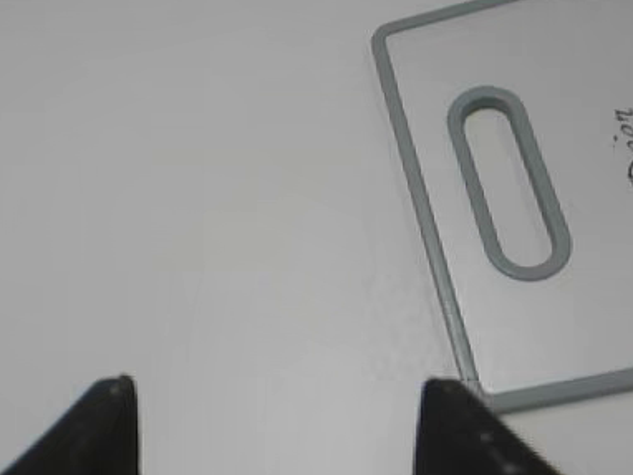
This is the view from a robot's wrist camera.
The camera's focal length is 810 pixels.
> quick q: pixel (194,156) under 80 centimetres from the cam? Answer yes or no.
yes
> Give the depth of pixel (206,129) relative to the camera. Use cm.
46.1 centimetres
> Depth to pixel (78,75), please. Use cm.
49.1 centimetres
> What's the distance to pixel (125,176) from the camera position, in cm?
45.8 centimetres
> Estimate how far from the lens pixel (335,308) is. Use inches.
16.1 inches
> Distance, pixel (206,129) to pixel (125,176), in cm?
5.4 centimetres
